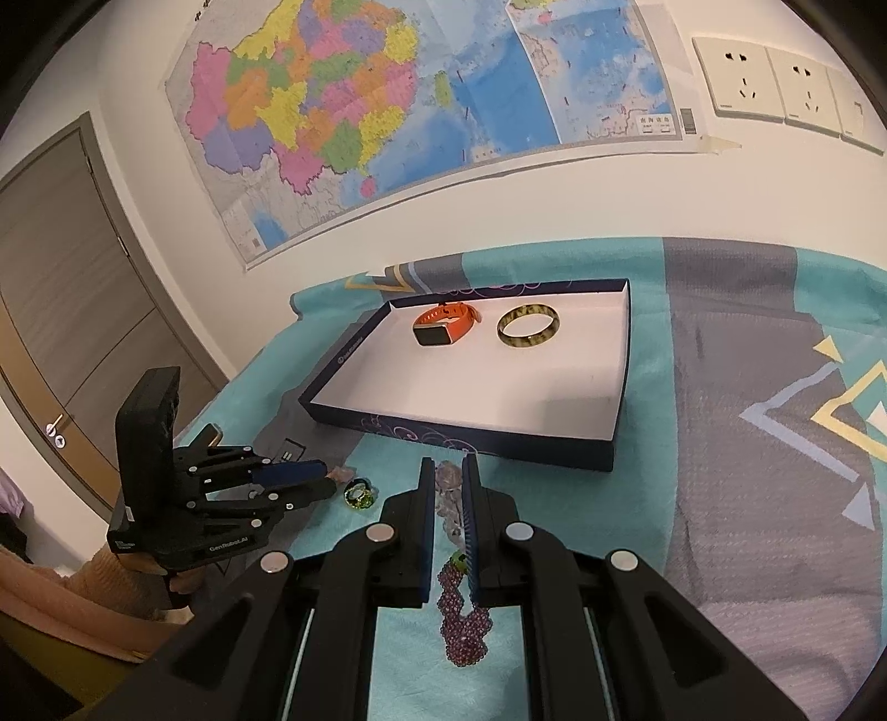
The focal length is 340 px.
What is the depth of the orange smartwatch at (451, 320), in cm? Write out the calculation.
Actual size ≈ 7.1 cm
Edge pixels: (417, 340), (474, 308)
Size in pixels = √((474 − 417)² + (340 − 308)²) = 65 px
Depth = focal length × actual size / size in pixels = 340 × 7.1 / 65 = 37.1 cm
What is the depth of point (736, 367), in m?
0.189
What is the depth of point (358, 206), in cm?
45.8
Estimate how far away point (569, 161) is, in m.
0.290
